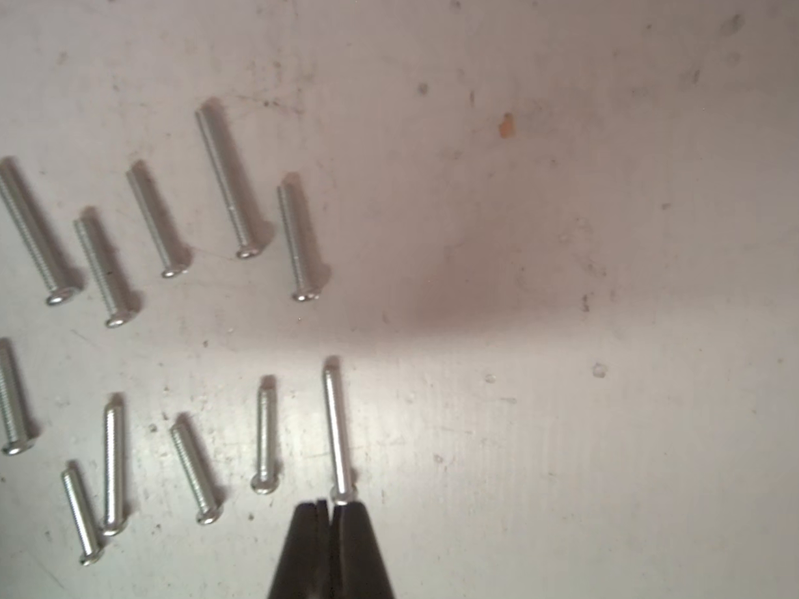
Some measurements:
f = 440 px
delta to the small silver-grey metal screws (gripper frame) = left 9.7 cm, then up 4.0 cm, then forward 6.3 cm
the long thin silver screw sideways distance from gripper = left 0.4 cm
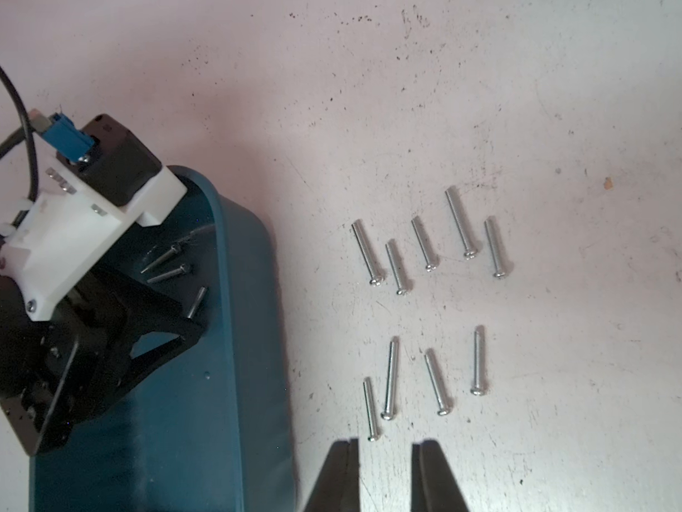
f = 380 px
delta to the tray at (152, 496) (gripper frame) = left 18.2 cm, then down 18.8 cm, then forward 10.8 cm
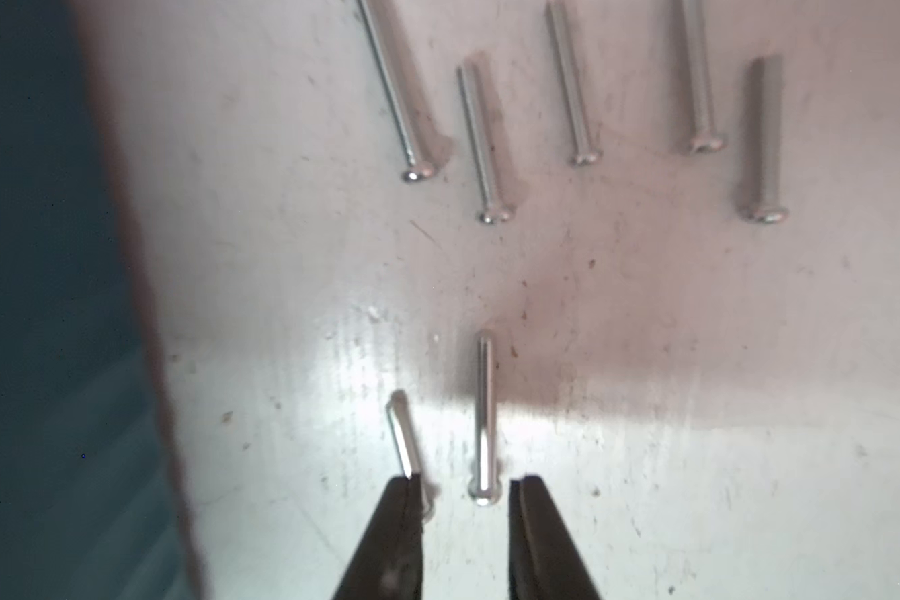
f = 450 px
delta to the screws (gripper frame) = right 1.9 cm, then up 7.4 cm, then forward 4.2 cm
